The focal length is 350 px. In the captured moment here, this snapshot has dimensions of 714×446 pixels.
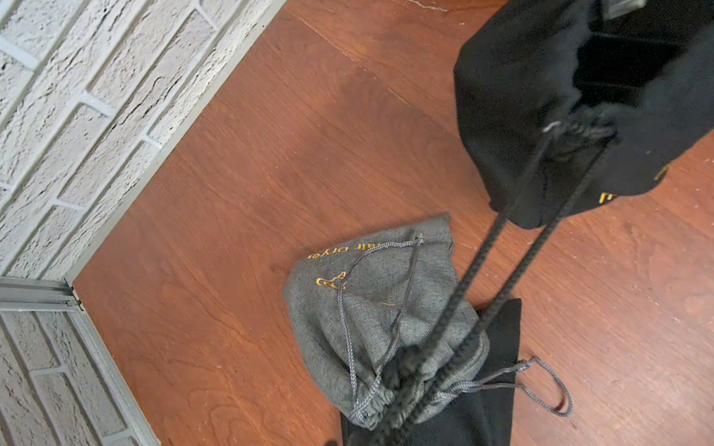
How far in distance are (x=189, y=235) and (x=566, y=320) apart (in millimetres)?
470

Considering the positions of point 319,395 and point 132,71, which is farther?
point 132,71

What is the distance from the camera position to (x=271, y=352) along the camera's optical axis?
0.41 m

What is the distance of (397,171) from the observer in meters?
0.41

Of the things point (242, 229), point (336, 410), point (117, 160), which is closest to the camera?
point (336, 410)

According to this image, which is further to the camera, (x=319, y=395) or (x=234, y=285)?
(x=234, y=285)

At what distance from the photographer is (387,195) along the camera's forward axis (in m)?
0.41

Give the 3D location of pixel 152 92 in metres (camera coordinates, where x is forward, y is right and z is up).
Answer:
(0.496, -0.288, 0.170)

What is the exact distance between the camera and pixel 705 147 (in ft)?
1.10

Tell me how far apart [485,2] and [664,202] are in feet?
0.90

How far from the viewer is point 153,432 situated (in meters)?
0.44

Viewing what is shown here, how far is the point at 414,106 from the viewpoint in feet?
1.40

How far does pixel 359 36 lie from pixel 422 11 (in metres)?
0.08

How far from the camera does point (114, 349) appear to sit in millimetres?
487

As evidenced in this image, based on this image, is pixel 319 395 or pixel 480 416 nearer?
pixel 480 416

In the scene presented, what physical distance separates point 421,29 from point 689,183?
313 mm

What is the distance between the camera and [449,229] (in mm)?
363

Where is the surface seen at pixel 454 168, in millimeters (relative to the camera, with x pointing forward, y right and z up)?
(394, 106, 54)

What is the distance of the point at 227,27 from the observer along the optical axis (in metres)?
0.52

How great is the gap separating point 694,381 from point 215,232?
527 mm

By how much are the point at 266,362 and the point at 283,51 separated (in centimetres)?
39.5

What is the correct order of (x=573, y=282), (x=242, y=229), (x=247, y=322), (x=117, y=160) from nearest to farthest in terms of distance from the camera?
1. (x=573, y=282)
2. (x=247, y=322)
3. (x=242, y=229)
4. (x=117, y=160)

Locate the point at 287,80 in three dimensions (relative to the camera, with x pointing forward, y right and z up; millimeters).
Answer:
(493, -97, 180)
